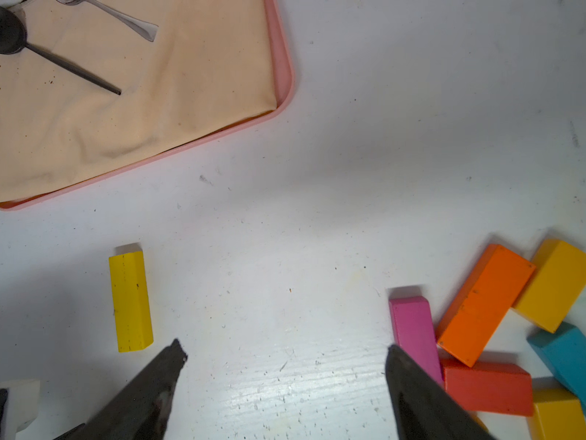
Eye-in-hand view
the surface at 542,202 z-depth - 218 millimetres.
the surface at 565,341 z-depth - 196 millimetres.
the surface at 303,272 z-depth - 233 millimetres.
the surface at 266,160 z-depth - 243 millimetres.
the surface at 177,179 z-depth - 252 millimetres.
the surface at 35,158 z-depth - 267 millimetres.
